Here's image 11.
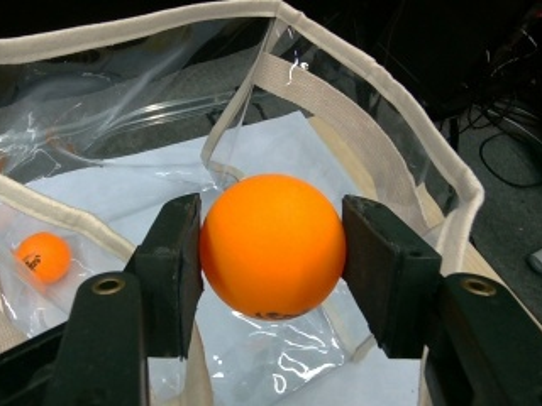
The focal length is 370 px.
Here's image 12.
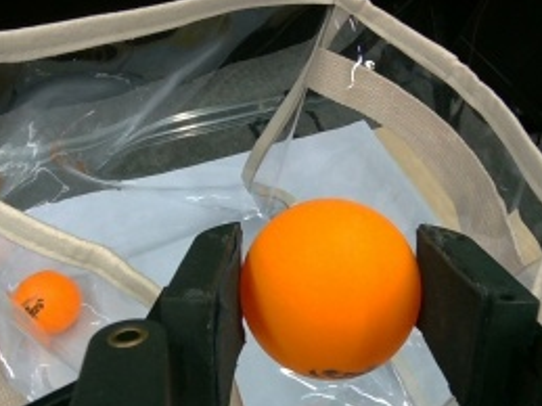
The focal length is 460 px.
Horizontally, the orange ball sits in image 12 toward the left.
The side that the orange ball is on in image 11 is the left.
